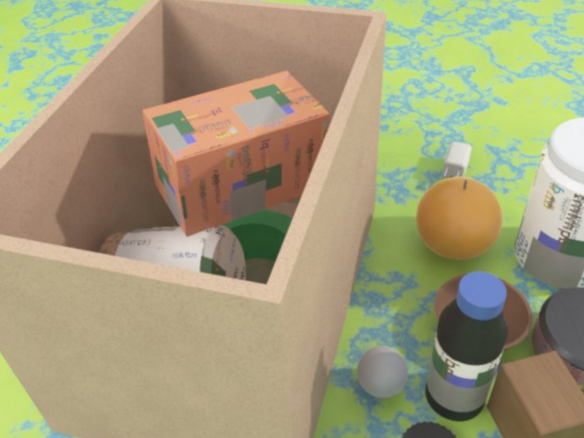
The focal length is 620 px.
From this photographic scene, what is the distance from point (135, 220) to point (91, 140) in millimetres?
107

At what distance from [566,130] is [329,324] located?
0.255m

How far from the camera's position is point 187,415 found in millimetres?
403

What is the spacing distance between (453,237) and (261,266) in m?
0.181

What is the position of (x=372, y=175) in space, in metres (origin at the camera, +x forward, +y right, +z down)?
(0.582, 0.076, -0.041)

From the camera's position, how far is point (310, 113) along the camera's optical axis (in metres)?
0.448

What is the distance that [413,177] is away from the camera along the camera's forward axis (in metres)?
0.684

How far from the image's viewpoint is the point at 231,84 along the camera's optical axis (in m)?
0.574

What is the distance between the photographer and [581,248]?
52.0 cm

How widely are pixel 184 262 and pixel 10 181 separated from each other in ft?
0.415

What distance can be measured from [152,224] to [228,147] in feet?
0.620

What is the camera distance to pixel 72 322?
1.175 ft

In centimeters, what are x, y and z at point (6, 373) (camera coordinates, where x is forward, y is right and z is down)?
(52.9, -24.1, 13.0)

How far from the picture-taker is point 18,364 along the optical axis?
1.373ft

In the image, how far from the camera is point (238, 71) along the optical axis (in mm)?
562

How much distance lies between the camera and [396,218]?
0.640m

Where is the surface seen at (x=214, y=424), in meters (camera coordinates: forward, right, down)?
(0.401, -0.050, 0.132)
